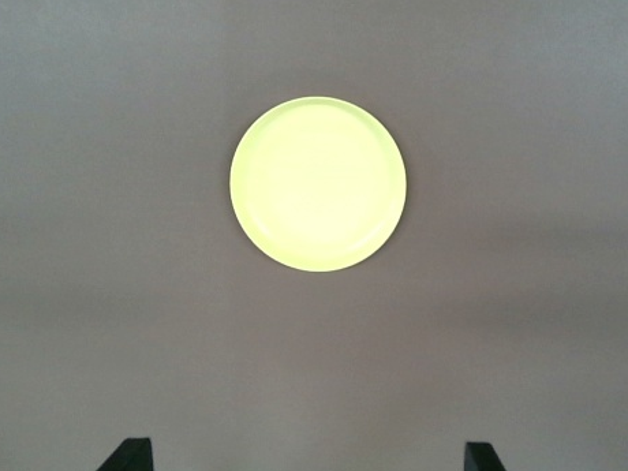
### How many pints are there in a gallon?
There are eight pints in a gallon.

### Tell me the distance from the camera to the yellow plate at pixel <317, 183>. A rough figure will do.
57cm.

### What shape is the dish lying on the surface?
Round, like a circle

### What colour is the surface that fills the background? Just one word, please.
Grey

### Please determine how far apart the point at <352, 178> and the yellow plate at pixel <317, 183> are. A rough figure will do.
4cm.

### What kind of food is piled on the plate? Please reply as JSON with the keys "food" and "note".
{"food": null, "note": "There is no food on the plate; it is empty."}

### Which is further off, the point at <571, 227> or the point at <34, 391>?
The point at <34, 391>.

